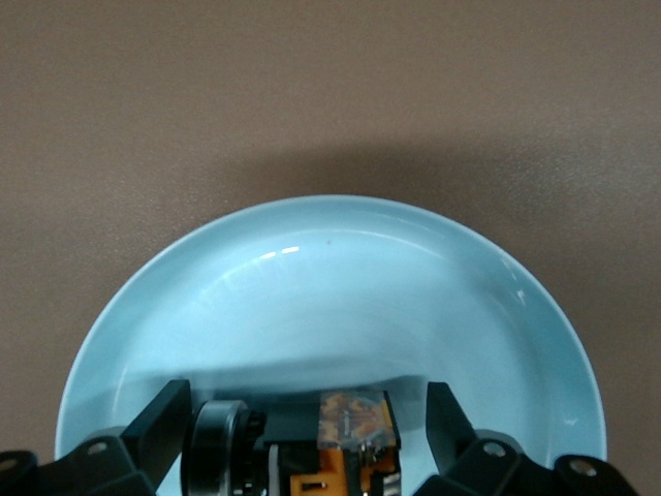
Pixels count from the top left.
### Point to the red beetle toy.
red beetle toy not found

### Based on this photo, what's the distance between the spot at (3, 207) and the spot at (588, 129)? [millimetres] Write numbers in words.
two hundred fourteen millimetres

